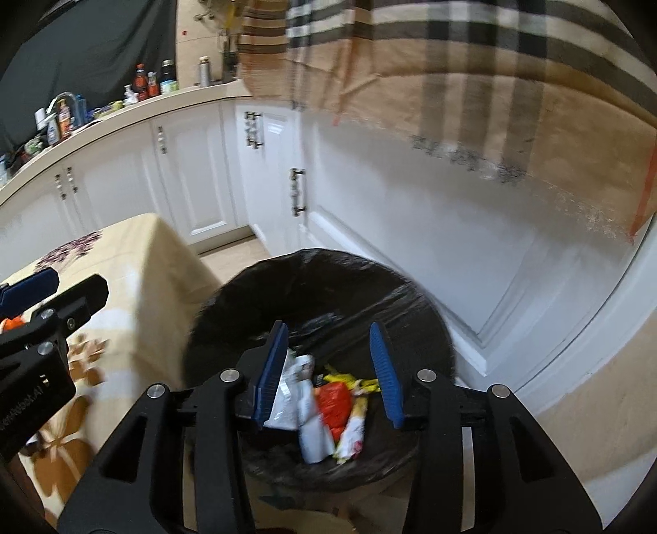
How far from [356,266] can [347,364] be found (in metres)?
0.13

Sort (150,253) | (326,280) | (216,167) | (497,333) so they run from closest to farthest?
(150,253), (497,333), (326,280), (216,167)

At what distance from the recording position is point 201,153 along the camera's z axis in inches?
34.53

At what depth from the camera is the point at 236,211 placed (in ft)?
3.77

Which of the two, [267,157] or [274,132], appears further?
[267,157]

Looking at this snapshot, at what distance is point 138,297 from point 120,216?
99.2 centimetres

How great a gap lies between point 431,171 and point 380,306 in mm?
173

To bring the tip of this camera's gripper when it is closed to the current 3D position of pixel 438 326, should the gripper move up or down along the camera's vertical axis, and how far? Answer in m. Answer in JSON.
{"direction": "down", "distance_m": 0.028}

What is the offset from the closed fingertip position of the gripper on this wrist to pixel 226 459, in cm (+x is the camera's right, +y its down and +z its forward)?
(-2.6, 0.9, -8.6)

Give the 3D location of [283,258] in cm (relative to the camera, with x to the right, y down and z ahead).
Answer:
(-6.0, -0.9, 32.2)

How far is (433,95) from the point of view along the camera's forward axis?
0.16 meters

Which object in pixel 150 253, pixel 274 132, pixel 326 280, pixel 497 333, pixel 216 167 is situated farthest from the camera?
pixel 216 167

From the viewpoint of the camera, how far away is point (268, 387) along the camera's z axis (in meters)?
0.08

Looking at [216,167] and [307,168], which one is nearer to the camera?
[307,168]

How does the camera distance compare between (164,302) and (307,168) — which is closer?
(164,302)

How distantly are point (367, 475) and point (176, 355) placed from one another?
0.20 meters

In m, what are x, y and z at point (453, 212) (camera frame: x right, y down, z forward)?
(0.139, -0.058, 0.257)

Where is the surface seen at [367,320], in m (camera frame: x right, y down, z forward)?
(0.047, 0.069, 0.308)

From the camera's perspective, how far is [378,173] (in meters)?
0.34

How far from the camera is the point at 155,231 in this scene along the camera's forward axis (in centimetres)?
24.7

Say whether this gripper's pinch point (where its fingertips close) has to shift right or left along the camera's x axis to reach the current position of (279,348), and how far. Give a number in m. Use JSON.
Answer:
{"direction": "left", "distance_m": 0.021}

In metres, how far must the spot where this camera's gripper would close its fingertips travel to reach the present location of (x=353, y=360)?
0.19

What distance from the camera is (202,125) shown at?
2.641ft

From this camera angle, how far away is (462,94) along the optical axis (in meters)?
0.14

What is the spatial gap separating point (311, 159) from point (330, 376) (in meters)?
0.40

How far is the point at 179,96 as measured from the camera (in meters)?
0.66

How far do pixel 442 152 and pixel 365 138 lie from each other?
0.569 feet
